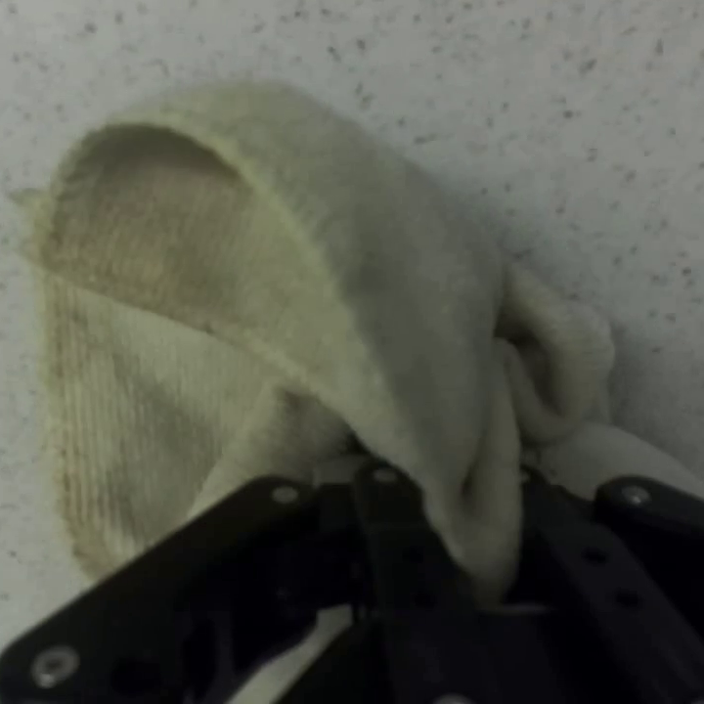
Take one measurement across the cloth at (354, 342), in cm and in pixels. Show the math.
Real span ≈ 12.9 cm
Edges: (45, 375), (600, 317)
Span in pixels = √((600 − 45)² + (375 − 317)²) = 558 px
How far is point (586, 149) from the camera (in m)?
0.16
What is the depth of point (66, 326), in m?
0.17
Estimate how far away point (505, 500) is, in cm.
12.0
